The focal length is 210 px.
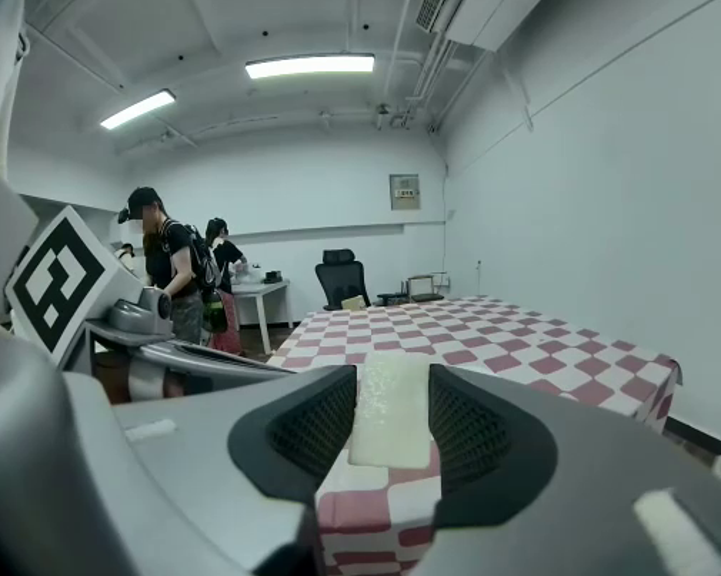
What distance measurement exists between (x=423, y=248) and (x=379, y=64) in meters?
2.49

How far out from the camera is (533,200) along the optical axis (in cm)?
134.1

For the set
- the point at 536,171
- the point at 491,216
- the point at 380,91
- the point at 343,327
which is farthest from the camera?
the point at 380,91

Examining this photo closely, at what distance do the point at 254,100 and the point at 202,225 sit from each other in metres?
1.98

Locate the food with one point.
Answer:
(391, 409)

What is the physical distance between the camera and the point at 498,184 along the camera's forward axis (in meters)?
1.73

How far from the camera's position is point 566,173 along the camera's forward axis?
965mm

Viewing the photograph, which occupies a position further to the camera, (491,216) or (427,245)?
(427,245)

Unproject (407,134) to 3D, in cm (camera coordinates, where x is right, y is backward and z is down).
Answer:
(66.2, -277.2, -234.3)

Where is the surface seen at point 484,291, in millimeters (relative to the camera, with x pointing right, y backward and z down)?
(1410, -2228, 64)

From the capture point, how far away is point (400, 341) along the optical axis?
2.270ft

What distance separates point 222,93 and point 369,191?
2472 mm

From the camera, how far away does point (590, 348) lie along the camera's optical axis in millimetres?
379

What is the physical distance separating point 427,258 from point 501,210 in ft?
4.68

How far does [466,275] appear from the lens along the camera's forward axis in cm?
261.9

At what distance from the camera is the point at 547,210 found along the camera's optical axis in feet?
3.98

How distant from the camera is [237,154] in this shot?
2.78 m

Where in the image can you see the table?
(510, 334)

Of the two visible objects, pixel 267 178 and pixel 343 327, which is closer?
pixel 343 327
